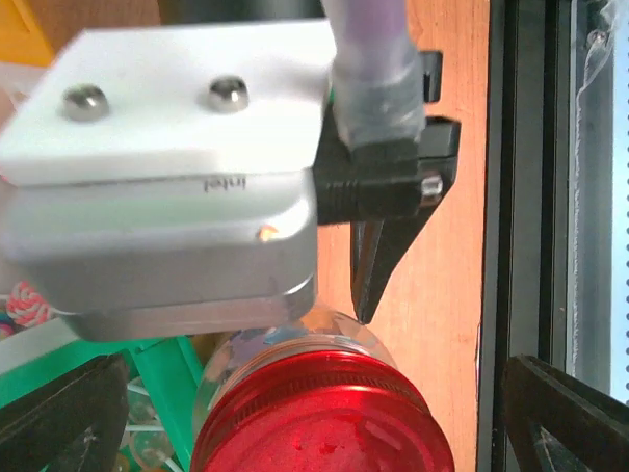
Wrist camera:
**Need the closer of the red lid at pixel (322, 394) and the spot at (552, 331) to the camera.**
The red lid at pixel (322, 394).

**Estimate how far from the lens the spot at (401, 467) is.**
0.091 meters.

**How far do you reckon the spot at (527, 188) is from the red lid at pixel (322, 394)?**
0.229 meters.

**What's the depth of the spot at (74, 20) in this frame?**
0.223 meters.

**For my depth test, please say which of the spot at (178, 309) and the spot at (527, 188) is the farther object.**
The spot at (527, 188).

